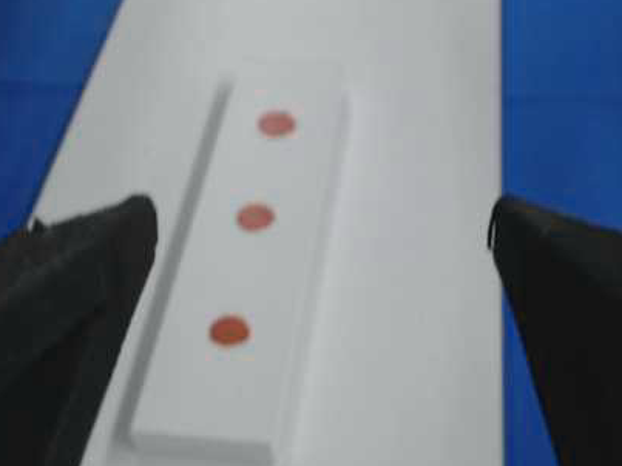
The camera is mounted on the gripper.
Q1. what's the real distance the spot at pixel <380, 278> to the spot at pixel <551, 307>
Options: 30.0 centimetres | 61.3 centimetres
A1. 30.0 centimetres

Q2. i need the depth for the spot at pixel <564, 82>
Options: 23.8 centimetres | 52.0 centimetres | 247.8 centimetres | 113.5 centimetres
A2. 52.0 centimetres

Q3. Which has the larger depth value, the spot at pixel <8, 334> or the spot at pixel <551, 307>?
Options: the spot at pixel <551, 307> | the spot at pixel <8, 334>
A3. the spot at pixel <551, 307>

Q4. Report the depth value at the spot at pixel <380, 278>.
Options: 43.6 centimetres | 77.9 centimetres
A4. 43.6 centimetres

